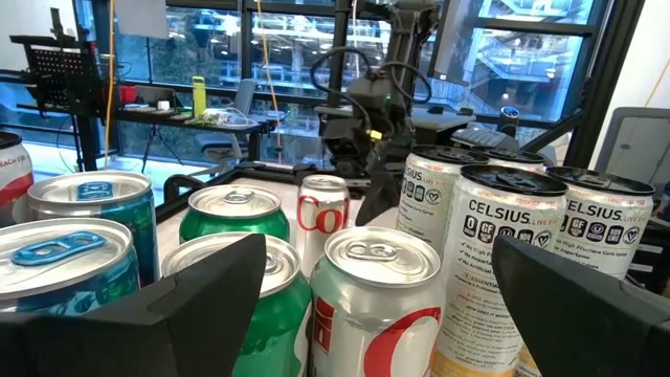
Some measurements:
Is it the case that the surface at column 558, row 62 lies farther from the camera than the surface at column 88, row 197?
yes
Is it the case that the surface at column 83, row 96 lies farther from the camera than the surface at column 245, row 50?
no
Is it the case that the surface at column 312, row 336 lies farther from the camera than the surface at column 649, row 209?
no
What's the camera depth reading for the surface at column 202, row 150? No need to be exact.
3.2 m
